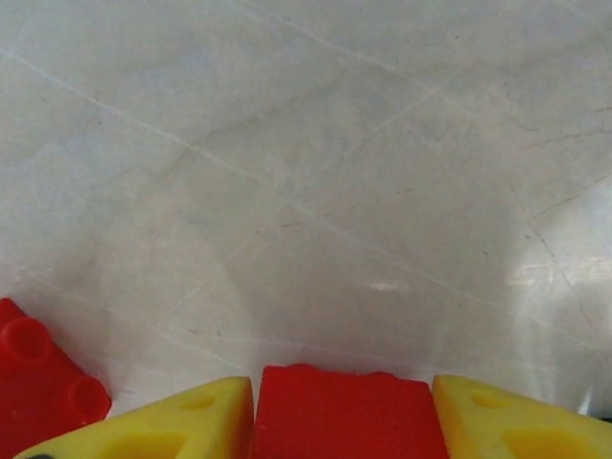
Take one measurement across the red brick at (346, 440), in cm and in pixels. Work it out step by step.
Physical size ≈ 3.1 cm
Edges: (253, 440), (443, 440)
Size in pixels = 443 − 253 = 190 px
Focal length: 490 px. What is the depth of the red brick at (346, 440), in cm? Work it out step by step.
Distance = focal length × physical size / size in pixels = 490 × 3.1 / 190 = 8.0 cm
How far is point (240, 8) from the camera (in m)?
0.07
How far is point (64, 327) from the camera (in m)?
0.10
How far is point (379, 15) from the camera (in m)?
0.07
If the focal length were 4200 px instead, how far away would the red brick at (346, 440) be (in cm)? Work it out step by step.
Distance = focal length × physical size / size in pixels = 4200 × 3.1 / 190 = 68.5 cm
